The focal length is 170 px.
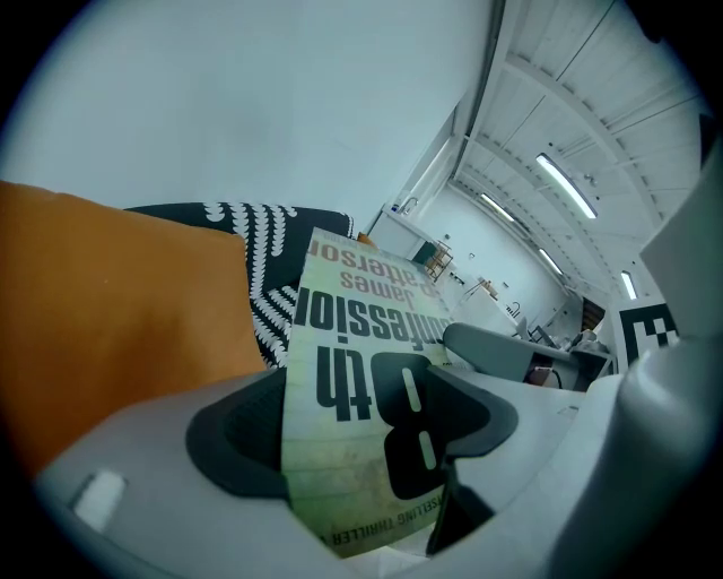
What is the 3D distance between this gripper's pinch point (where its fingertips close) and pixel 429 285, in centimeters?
11.1

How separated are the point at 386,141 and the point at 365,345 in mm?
1045

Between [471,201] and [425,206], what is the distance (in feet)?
6.373

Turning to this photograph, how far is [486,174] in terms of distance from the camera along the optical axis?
322.8 centimetres

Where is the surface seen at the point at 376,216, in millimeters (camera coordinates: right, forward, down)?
(140, 1444, -615)

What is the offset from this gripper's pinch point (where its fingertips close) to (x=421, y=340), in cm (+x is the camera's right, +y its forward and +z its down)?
(4.0, 1.6, -1.0)

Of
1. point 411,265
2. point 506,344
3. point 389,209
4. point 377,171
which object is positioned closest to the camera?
point 506,344

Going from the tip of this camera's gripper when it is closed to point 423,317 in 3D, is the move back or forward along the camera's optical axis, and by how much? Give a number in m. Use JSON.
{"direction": "forward", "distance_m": 0.031}

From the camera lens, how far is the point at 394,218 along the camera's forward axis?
1.403 metres

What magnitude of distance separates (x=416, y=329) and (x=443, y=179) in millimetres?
5110

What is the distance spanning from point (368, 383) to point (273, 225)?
0.521 meters

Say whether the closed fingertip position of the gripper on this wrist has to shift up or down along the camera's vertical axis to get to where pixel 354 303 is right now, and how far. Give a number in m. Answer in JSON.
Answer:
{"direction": "up", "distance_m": 0.040}

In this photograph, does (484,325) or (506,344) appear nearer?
(506,344)

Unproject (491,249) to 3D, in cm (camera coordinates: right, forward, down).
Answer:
(432.9, 476.6, -121.1)

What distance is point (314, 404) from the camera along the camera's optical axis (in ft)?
0.247

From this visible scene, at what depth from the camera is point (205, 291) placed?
22.1cm

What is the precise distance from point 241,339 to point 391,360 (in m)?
0.291

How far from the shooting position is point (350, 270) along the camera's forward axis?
0.145 meters

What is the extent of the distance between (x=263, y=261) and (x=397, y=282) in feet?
1.552

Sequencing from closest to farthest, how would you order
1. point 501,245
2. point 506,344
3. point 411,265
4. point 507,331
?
1. point 506,344
2. point 411,265
3. point 507,331
4. point 501,245

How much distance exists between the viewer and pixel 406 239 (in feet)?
4.677

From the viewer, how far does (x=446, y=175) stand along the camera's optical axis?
3.908m

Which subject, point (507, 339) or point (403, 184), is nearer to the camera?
point (507, 339)

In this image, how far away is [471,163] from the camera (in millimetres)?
3235

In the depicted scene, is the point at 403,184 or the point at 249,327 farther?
the point at 403,184

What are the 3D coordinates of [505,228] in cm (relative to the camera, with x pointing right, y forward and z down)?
(458.3, 430.6, -180.8)

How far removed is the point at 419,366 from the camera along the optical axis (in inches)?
4.38
